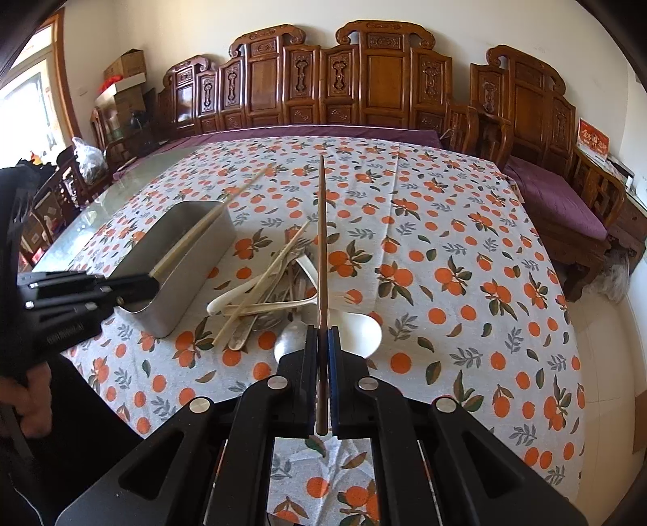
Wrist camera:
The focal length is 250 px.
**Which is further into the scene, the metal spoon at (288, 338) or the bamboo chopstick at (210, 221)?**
the bamboo chopstick

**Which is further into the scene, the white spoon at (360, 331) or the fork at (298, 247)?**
the fork

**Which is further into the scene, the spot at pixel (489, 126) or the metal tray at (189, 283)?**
the spot at pixel (489, 126)

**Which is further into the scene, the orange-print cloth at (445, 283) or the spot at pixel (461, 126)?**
the spot at pixel (461, 126)

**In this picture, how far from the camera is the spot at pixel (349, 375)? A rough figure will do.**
8cm

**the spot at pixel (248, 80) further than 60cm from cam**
yes

